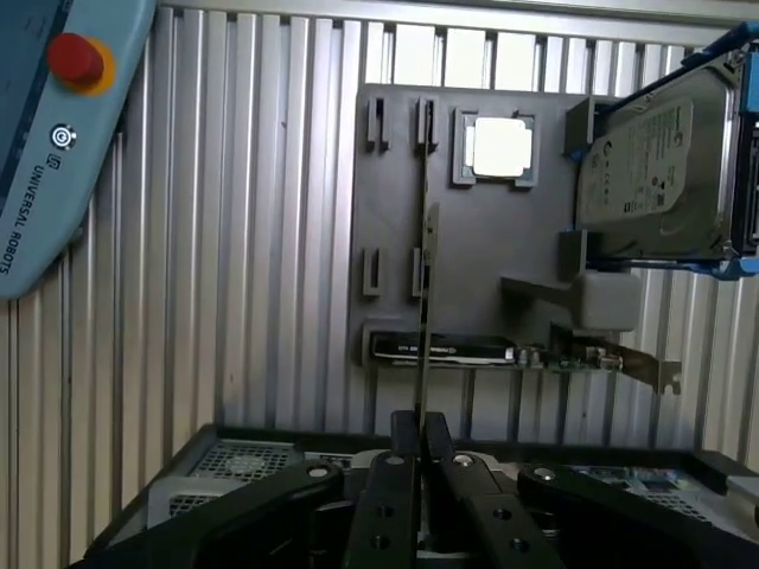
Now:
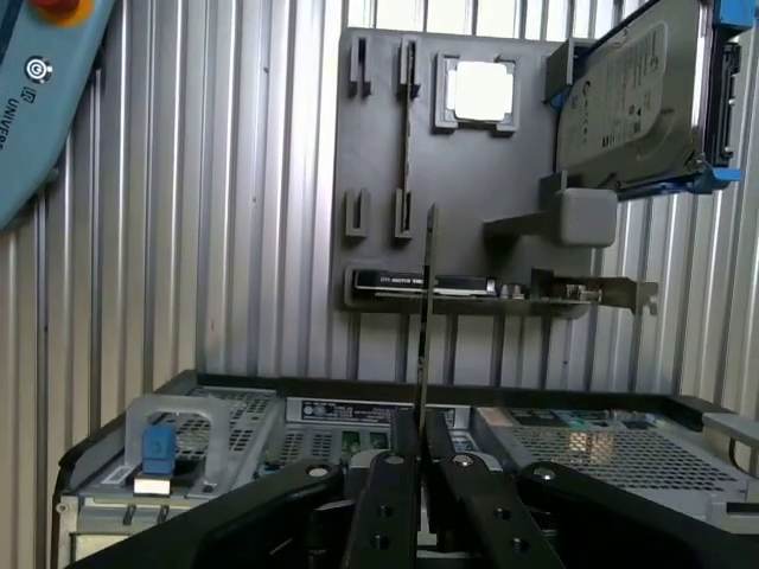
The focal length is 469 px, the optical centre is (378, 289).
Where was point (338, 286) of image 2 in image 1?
[355, 343]
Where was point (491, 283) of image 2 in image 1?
[510, 351]
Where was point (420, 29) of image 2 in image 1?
[438, 82]
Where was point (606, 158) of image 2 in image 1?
[628, 224]
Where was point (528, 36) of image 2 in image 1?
[547, 88]
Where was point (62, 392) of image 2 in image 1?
[84, 444]
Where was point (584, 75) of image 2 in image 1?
[605, 134]
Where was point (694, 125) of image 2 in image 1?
[720, 210]
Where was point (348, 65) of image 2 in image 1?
[365, 122]
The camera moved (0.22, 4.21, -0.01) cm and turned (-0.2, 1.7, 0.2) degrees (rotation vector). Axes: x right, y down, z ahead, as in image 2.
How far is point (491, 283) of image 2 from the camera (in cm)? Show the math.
Match in image 1: (510, 351)
Lens distortion: small
Without the rotation = (510, 351) rotated by (0.2, -1.7, -0.2) degrees = (495, 348)
Parallax in y = 348 − 283 = 65 px
Pixels from centre = 348 − 289 = 59 px
Depth = (focal length × move down − pixels from centre × move ahead) / parallax = (469 × 4.21 − 59 × (-0.01)) / 65 = (1974.49 − (-0.59)) / 65 = 1975.08 / 65 = 30.4 cm
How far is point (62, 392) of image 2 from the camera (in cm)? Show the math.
Match in image 1: (84, 444)
Lens distortion: small
Without the rotation = (84, 444) rotated by (0.2, -1.7, -0.2) degrees = (65, 446)
Parallax in y = 446 − 392 = 54 px
Pixels from centre = 446 − 289 = 157 px
Depth = (focal length × move down − pixels from centre × move ahead) / parallax = (469 × 4.21 − 157 × (-0.01)) / 54 = (1974.49 − (-1.57)) / 54 = 1976.06 / 54 = 36.6 cm
